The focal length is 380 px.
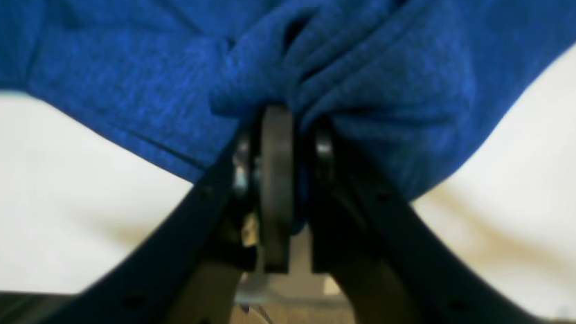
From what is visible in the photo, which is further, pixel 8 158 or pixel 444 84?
pixel 8 158

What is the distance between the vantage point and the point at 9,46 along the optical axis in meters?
0.14

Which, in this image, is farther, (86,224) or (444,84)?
(86,224)

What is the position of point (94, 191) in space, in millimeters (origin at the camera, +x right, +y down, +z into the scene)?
(-82, 13, 161)

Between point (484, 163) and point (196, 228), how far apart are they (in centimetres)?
10.9

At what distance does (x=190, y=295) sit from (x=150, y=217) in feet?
0.34

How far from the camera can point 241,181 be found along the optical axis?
93 mm

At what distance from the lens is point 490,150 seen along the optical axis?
0.13 meters

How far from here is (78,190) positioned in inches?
6.40

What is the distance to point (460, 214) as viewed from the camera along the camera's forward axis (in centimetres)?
14.2

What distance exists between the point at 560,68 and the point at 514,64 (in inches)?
0.73

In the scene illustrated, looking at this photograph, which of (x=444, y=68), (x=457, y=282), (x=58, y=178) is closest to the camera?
(x=457, y=282)

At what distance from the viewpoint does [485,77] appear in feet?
0.39

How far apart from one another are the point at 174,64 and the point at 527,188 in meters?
0.13

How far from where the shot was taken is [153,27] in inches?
5.28

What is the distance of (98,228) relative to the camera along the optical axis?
16.6cm

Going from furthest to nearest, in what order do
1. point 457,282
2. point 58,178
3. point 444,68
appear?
point 58,178 → point 444,68 → point 457,282

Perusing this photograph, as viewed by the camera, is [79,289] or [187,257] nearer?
[187,257]

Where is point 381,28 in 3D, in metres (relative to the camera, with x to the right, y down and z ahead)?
(0.028, -0.040, 0.114)

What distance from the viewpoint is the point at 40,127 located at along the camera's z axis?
156mm

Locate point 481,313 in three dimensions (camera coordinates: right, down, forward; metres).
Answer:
(0.028, 0.022, 0.054)

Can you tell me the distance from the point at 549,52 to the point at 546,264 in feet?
0.26

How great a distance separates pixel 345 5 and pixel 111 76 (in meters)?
0.08
